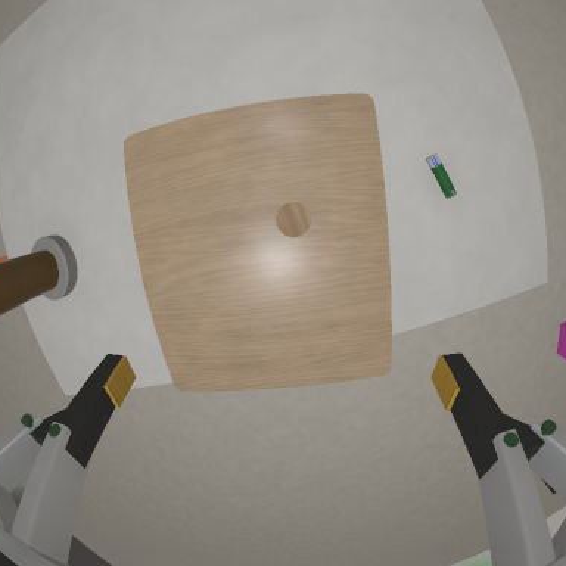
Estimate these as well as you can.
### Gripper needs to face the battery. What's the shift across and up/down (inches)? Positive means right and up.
[6.2, 1.7]

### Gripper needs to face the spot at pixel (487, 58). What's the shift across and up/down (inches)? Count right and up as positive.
[9.7, 8.3]

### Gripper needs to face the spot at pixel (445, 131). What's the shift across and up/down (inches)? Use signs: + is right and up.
[6.7, 3.7]

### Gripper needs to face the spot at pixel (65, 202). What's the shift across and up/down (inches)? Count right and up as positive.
[-12.2, 1.3]

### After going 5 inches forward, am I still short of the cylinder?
yes

